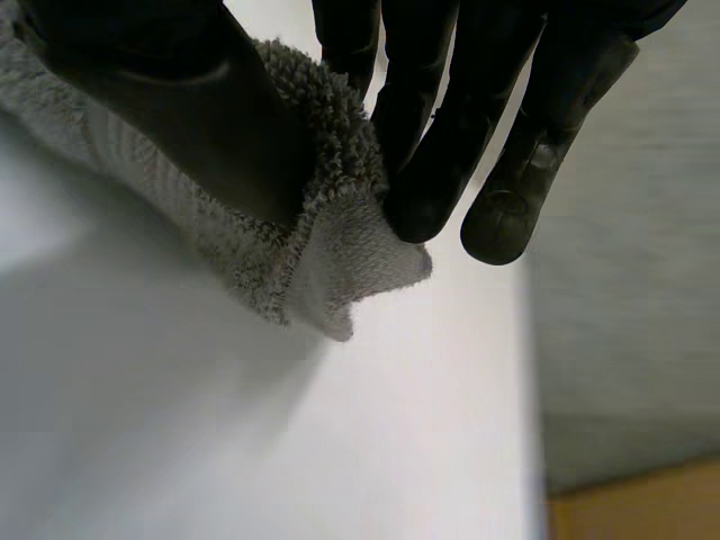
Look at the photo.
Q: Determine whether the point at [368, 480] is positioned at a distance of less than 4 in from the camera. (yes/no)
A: No
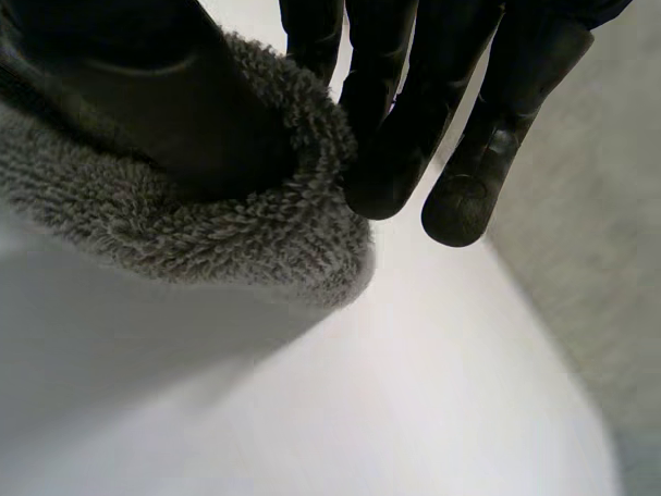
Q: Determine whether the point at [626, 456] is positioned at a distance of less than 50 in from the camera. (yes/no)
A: Yes
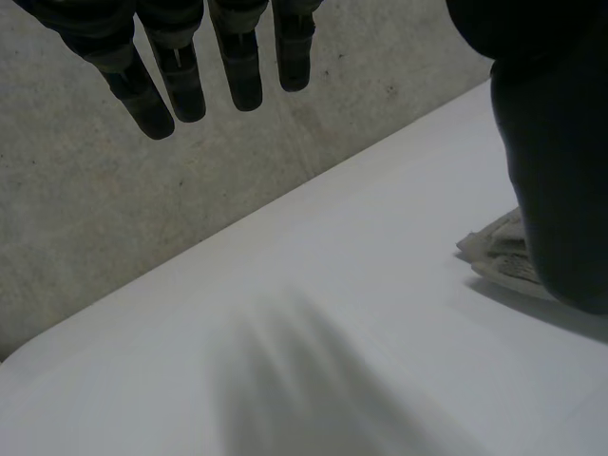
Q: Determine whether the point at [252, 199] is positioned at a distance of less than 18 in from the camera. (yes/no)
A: No
